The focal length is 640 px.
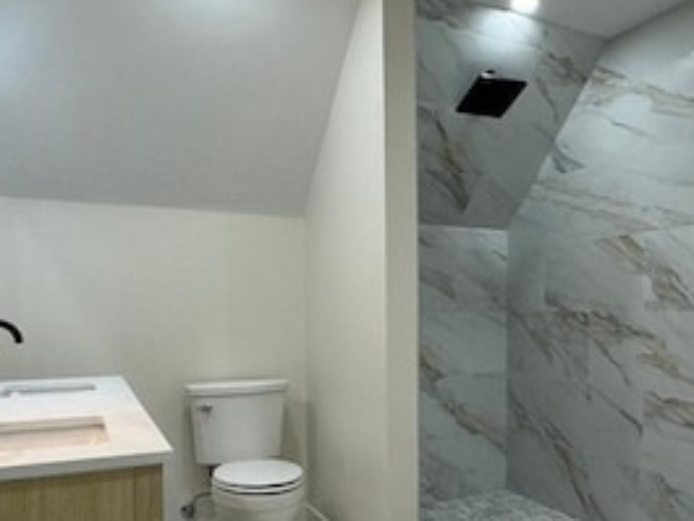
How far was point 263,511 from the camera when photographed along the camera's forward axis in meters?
2.52

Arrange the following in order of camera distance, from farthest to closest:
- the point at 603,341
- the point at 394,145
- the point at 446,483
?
the point at 446,483 > the point at 603,341 > the point at 394,145

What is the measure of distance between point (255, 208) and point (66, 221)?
81cm

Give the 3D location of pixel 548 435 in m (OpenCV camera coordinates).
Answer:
(1.19, 1.03, 3.44)

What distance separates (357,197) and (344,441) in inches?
43.2

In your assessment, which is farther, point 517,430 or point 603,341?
point 517,430

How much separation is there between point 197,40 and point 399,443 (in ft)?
5.93

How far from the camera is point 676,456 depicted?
100 inches

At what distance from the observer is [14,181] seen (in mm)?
3056

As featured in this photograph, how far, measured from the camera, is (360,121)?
2.78 m

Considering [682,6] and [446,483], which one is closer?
[682,6]

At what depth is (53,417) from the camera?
1.85m

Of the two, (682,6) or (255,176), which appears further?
(255,176)

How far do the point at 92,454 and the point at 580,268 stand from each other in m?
2.65

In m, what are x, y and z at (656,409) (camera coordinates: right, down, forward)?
(1.45, 0.70, 2.69)

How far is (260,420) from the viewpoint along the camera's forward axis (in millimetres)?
3088

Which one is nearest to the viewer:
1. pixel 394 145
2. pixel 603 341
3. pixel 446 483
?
pixel 394 145

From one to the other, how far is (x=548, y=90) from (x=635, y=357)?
4.65 ft

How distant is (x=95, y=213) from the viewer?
3.17 metres

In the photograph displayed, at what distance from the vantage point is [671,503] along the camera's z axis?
2549 mm

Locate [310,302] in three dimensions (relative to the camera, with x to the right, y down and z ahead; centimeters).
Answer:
(-14, 24, 337)

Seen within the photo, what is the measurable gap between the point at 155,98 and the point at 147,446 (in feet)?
6.43

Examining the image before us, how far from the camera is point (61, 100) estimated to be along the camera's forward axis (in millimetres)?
2902
